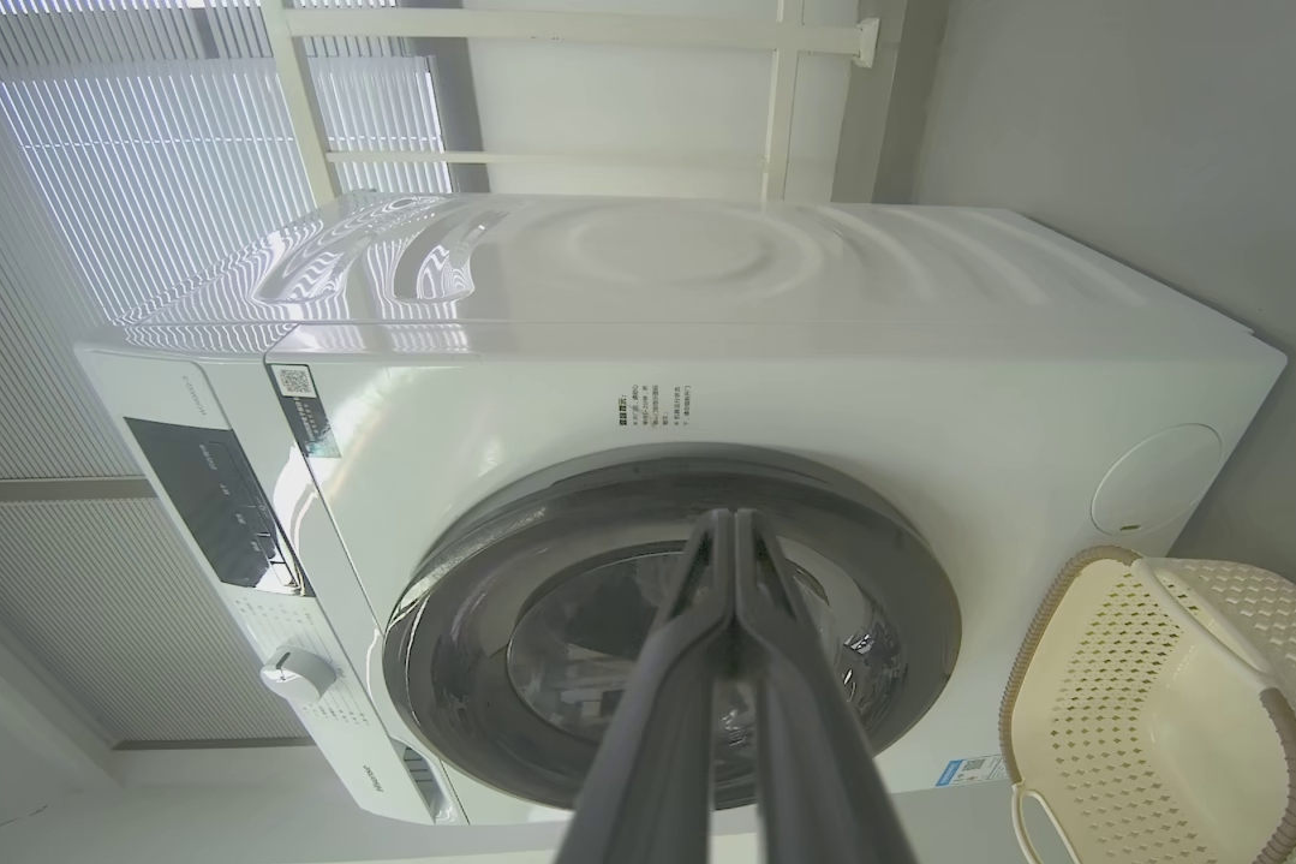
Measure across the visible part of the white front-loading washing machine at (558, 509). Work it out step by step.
Real size ≈ 78.0 cm
Edges: (172, 509), (1192, 509)
Size in pixels = 1192 - 172 = 1020 px
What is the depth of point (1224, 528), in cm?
49.4
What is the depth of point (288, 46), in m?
0.902
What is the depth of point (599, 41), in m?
1.035
